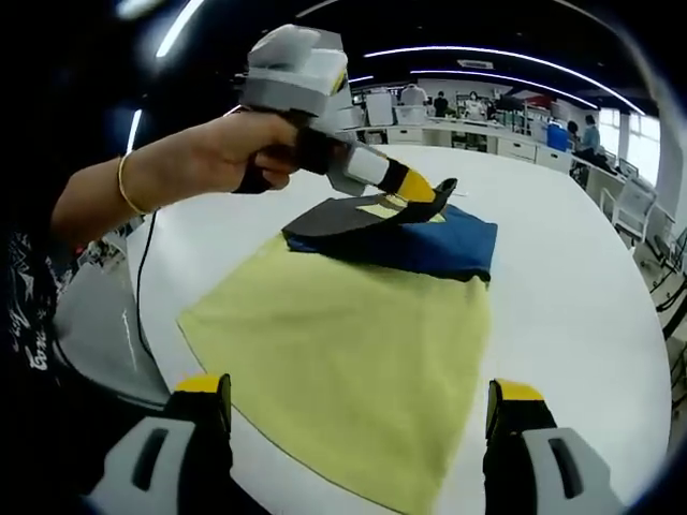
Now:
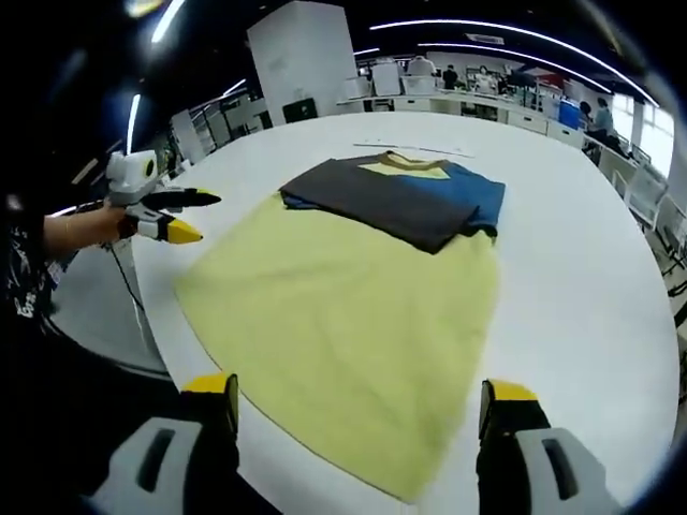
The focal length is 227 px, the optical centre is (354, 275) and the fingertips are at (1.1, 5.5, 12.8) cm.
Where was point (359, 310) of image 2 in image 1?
[364, 351]
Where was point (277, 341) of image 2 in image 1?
[286, 379]
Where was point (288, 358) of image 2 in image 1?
[297, 395]
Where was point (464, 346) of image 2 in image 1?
[461, 381]
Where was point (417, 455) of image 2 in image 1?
[421, 476]
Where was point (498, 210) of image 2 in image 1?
[491, 253]
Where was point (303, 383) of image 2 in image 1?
[313, 417]
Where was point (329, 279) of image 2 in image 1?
[334, 322]
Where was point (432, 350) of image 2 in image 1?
[433, 386]
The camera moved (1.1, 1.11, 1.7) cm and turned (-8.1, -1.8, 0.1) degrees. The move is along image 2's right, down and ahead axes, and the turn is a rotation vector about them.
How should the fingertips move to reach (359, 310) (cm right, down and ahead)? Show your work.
In image 1: (364, 351)
Lens distortion: small
With the camera's turn undone = (364, 351) rotated by (8.1, 1.8, -0.1) degrees = (371, 317)
Disparity in x = 371 - 359 = 12 px
Pixels from centre = 371 - 354 = 17 px
Depth = (focal length * move right - pixels from centre * move ahead) / disparity = (227 * 1.1 - 17 * 1.7) / 12 = (249.7 - 28.9) / 12 = 220.8 / 12 = 18.4 cm
Right of the camera = (x - centre x) * depth / focal length = (359 - 354) * 18.4 / 227 = 0.4 cm
Down from the camera = (y - centre y) * depth / focal length = (310 - 275) * 18.4 / 227 = 2.8 cm
Offset = (right, down, depth) - fingertips = (0.4, 2.8, 18.4) - (1.1, 5.5, 12.8) = (-0.7, -2.7, 5.6) cm
Between the fingers? no
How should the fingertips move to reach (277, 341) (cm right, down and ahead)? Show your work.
In image 1: (286, 379)
Lens distortion: too large to triangulate
Estimated depth: about 17.2 cm
Right of the camera: about -6.3 cm
Down from the camera: about 5.4 cm
Offset = (right, down, depth) - fingertips = (-6.3, 5.4, 17.2) - (1.1, 5.5, 12.8) = (-7.4, -0.1, 4.4) cm
Between the fingers? no
